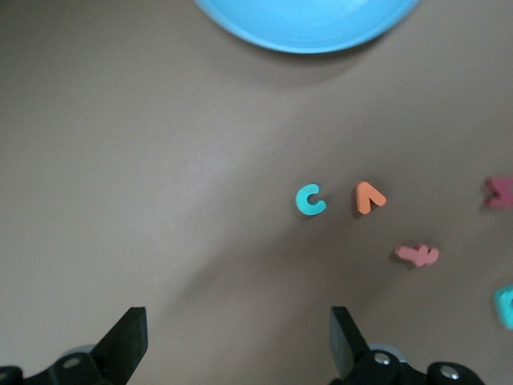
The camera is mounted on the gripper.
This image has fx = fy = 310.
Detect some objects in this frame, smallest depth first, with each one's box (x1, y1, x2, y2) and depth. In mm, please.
- blue plate: [196, 0, 420, 54], 235 mm
- blue letter c: [296, 184, 326, 216], 248 mm

